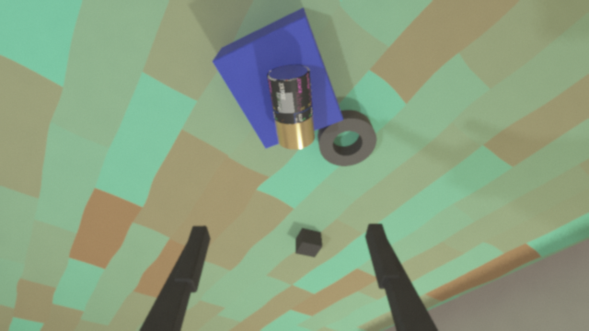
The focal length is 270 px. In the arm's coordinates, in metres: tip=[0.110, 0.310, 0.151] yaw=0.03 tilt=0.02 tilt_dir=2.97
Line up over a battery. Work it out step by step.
Battery: pixel (292, 105)
Spot straight below the gripper: (289, 102)
Error right in the image ≈ 0.002 m
Error up in the image ≈ -0.002 m
Image right, in the arm's axes = (cos(yaw), sin(yaw)) = (cos(0.03), sin(0.03)) = (1.000, 0.030)
Image up, in the arm's axes = (-sin(yaw), cos(yaw)) = (-0.030, 1.000)
Move = error right * image right + error up * image up = 0.002 * (1.000, 0.030) + (-0.002) * (-0.030, 1.000) = (0.002, -0.002) m
New position = tip + move = (0.110, 0.310) + (0.002, -0.002) = (0.112, 0.308) m
Length of the move = sqrt(0.002^2 + (-0.002)^2) = 0.003 m
Already lined up (within 0.02 m)? 0.003 < 0.02, so yes
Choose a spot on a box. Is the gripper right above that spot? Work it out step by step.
Box: pixel (268, 55)
Spot straight below the gripper: (289, 102)
Error right in the image ≈ -0.017 m
Error up in the image ≈ 0.025 m
Image right, in the arm's axes = (cos(yaw), sin(yaw)) = (cos(0.03), sin(0.03)) = (1.000, 0.030)
Image up, in the arm's axes = (-sin(yaw), cos(yaw)) = (-0.030, 1.000)
Move = error right * image right + error up * image up = -0.017 * (1.000, 0.030) + 0.025 * (-0.030, 1.000) = (-0.018, 0.024) m
New position = tip + move = (0.110, 0.310) + (-0.018, 0.024) = (0.092, 0.334) m
Length of the move = sqrt((-0.018)^2 + 0.024^2) = 0.030 m
Lined up (within 0.02 m)? 0.030 >= 0.02, so no
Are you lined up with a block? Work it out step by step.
Block: pixel (308, 243)
Spot straight below the gripper: (289, 102)
Error right in the image ≈ 0.027 m
Error up in the image ≈ -0.240 m
Image right, in the arm's axes = (cos(yaw), sin(yaw)) = (cos(0.03), sin(0.03)) = (1.000, 0.030)
Image up, in the arm's axes = (-sin(yaw), cos(yaw)) = (-0.030, 1.000)
Move = error right * image right + error up * image up = 0.027 * (1.000, 0.030) + (-0.240) * (-0.030, 1.000) = (0.034, -0.239) m
New position = tip + move = (0.110, 0.310) + (0.034, -0.239) = (0.144, 0.071) m
Length of the move = sqrt(0.034^2 + (-0.239)^2) = 0.241 m
Lined up (within 0.02 m)? 0.241 >= 0.02, so no
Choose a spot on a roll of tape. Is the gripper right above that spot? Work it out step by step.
Roll of tape: pixel (353, 149)
Spot straight below the gripper: (289, 102)
Error right in the image ≈ 0.071 m
Error up in the image ≈ -0.085 m
Image right, in the arm's axes = (cos(yaw), sin(yaw)) = (cos(0.03), sin(0.03)) = (1.000, 0.030)
Image up, in the arm's axes = (-sin(yaw), cos(yaw)) = (-0.030, 1.000)
Move = error right * image right + error up * image up = 0.071 * (1.000, 0.030) + (-0.085) * (-0.030, 1.000) = (0.074, -0.083) m
New position = tip + move = (0.110, 0.310) + (0.074, -0.083) = (0.184, 0.227) m
Length of the move = sqrt(0.074^2 + (-0.083)^2) = 0.111 m
Lined up (within 0.02 m)? 0.111 >= 0.02, so no
